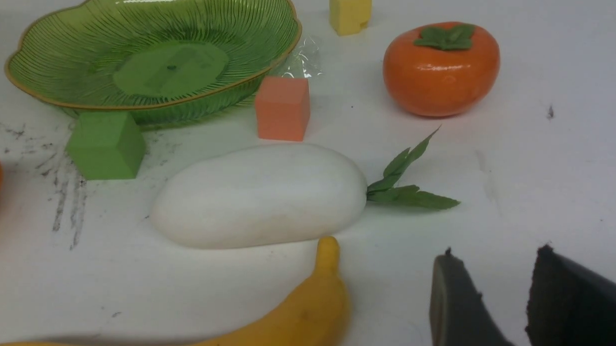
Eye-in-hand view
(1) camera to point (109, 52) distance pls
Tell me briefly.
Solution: Point (109, 52) lies at roughly 454mm from the camera.
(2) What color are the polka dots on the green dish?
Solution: The green dish has no polka dots; its surface is ridged.
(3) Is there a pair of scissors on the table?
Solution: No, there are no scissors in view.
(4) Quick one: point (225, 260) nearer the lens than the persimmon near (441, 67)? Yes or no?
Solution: yes
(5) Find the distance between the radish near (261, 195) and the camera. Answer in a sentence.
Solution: Along the camera's viewing axis, the radish near (261, 195) is 260mm out.
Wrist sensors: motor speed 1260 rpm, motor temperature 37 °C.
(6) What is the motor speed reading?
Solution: 1260 rpm
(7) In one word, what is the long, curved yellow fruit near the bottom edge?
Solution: Banana
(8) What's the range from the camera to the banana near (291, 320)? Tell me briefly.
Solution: The depth of the banana near (291, 320) is 217mm.
